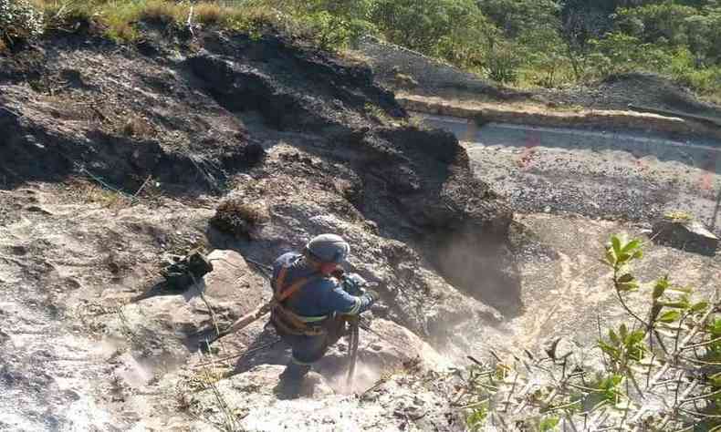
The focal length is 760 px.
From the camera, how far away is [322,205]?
9398 millimetres

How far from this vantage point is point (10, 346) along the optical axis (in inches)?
215

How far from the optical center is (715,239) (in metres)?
13.4

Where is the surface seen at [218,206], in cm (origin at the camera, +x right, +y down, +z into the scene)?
(-159, -11, 858)

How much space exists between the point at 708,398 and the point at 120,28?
9.06 metres

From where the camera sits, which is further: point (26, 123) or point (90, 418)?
point (26, 123)

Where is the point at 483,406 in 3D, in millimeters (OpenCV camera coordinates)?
(765, 1187, 4766)

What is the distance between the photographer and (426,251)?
35.7ft

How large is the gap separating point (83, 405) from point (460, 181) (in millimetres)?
7463

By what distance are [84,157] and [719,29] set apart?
23247 millimetres

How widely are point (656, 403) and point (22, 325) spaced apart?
15.8ft

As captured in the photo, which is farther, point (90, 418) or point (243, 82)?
point (243, 82)

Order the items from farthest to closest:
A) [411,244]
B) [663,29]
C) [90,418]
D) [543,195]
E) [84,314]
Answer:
[663,29] > [543,195] > [411,244] > [84,314] > [90,418]

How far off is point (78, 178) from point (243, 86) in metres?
3.33

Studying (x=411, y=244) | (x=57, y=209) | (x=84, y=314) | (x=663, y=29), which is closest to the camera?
(x=84, y=314)

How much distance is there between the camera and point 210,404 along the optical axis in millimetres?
5465

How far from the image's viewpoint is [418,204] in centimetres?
1096

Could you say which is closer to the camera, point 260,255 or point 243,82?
point 260,255

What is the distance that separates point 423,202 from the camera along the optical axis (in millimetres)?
10977

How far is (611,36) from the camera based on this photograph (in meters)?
22.6

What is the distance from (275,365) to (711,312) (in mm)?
3487

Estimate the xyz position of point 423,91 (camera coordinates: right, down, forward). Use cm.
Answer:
(147, -293, 1797)

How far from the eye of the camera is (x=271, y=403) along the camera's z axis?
561 cm
